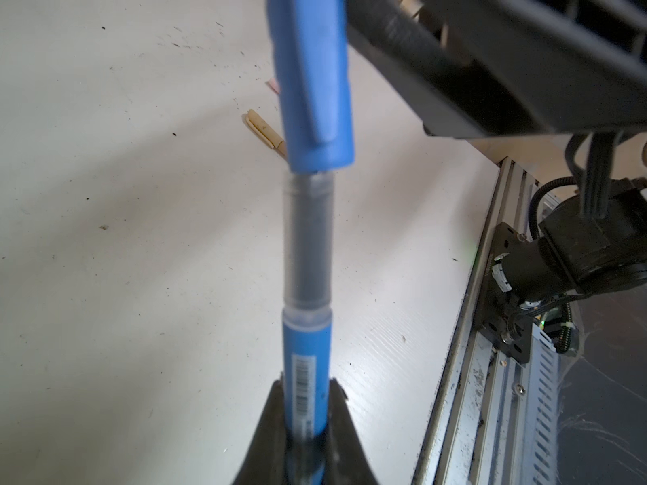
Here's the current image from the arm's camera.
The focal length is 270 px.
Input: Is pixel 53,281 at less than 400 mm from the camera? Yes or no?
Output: yes
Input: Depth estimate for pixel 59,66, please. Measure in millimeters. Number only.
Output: 269
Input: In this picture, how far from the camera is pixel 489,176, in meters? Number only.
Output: 0.509
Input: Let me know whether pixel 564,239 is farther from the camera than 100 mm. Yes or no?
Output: yes
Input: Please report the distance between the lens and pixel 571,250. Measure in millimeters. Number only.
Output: 291
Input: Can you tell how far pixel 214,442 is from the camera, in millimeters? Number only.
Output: 183
